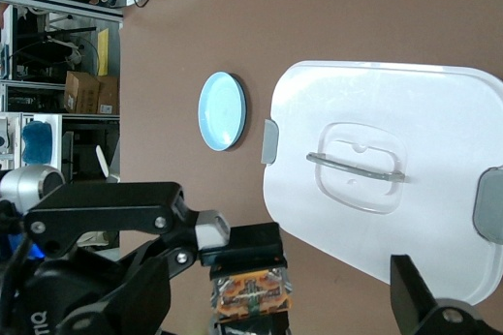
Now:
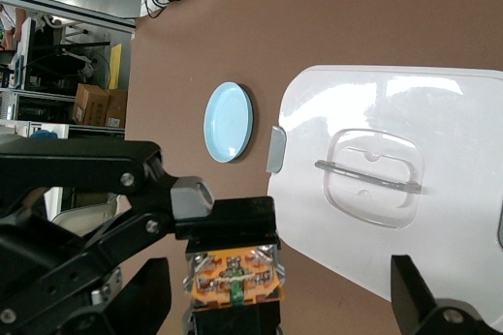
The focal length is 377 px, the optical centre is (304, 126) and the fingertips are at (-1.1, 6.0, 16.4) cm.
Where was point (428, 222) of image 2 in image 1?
[412, 208]
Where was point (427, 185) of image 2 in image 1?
[410, 174]
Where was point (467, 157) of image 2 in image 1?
[445, 148]
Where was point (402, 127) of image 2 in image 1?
[386, 120]
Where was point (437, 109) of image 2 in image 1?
[417, 104]
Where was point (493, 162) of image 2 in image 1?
[468, 153]
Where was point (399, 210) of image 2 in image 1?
[385, 197]
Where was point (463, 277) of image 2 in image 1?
[443, 257]
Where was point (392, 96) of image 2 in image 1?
[375, 91]
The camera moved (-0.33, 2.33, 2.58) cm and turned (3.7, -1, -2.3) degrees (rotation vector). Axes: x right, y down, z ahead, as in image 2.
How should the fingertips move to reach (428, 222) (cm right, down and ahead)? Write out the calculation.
In image 1: (412, 208)
Lens distortion: small
With the camera's turn undone = (412, 208) rotated by (-3.7, 1, 2.3) degrees = (417, 239)
Shift in y = 239 - 222 = 17 px
Pixels from centre = 239 - 126 = 113 px
Depth = (focal length * move down - pixels from centre * move ahead) / shift = (377 * 2.33 - 113 * 2.58) / 17 = (878.41 - 291.54) / 17 = 586.87 / 17 = 34.5 cm
Right of the camera ≈ 11.5 cm
Down from the camera ≈ 8.8 cm
From the fingertips = (right, down, depth) - fingertips = (11.5, 8.8, 34.5) - (-1.1, 6.0, 16.4) = (12.6, 2.8, 18.1) cm
If I closed now, would that point be between the fingertips? no
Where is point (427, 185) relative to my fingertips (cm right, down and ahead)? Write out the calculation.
In image 1: (410, 174)
Lens distortion: small
With the camera's turn undone = (410, 174) rotated by (-3.7, 1, 2.3) degrees = (416, 204)
Shift in y = 204 - 185 = 19 px
Pixels from centre = 204 - 126 = 78 px
Depth = (focal length * move down - pixels from centre * move ahead) / shift = (377 * 2.33 - 78 * 2.58) / 19 = (878.41 - 201.24) / 19 = 677.17 / 19 = 35.6 cm
Right of the camera = (x - centre x) * depth / focal length = (427 - 304) * 35.6 / 377 = 11.6 cm
Down from the camera = (y - centre y) * depth / focal length = (185 - 126) * 35.6 / 377 = 5.6 cm
From the fingertips = (right, down, depth) - fingertips = (11.6, 5.6, 35.6) - (-1.1, 6.0, 16.4) = (12.7, -0.4, 19.2) cm
If I closed now, would that point be between the fingertips? no
